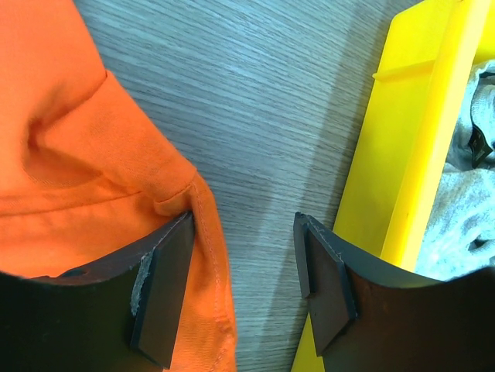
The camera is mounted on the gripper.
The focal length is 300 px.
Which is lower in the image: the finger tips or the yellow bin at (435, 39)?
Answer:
The finger tips
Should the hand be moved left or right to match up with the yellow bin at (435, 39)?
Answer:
Right
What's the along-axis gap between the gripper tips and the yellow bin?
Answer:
7.5 centimeters
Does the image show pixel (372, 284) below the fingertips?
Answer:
Yes
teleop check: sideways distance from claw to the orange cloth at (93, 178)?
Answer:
6.5 centimeters to the left
